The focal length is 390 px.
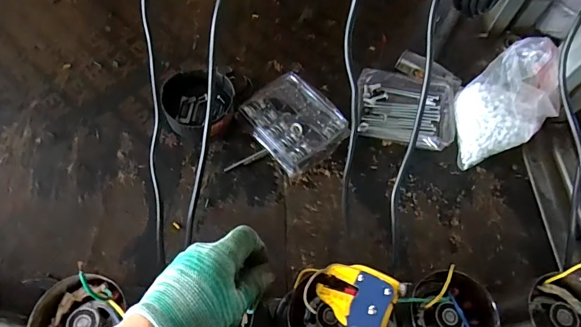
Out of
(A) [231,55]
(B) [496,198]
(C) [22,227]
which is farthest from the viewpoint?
(A) [231,55]

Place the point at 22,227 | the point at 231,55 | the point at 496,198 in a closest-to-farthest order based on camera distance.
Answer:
the point at 22,227
the point at 496,198
the point at 231,55

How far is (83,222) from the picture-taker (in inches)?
23.97

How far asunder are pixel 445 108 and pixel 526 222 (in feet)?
0.781

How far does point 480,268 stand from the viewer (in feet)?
1.981

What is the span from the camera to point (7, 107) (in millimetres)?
702

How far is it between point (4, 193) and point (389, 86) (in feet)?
2.261

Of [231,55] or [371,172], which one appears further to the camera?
[231,55]

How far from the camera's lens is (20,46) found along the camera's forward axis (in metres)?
0.768

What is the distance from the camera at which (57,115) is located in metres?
0.695

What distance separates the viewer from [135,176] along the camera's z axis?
0.647 m

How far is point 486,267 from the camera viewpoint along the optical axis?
1.987 feet

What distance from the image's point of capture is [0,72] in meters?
0.745

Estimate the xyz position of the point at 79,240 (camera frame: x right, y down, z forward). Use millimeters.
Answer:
(-319, 117, 593)

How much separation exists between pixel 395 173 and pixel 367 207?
84 millimetres

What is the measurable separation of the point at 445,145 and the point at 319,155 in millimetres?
222

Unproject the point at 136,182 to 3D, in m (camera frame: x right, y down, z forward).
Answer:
(-0.252, 0.031, 0.642)

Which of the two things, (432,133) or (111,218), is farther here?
(432,133)

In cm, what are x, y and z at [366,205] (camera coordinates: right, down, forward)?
(12.6, 7.0, 65.3)

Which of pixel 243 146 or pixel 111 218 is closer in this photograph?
pixel 111 218

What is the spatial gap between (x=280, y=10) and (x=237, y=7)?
0.094 metres

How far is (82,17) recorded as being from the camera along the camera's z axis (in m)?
0.815

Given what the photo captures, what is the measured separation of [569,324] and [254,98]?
0.541 meters
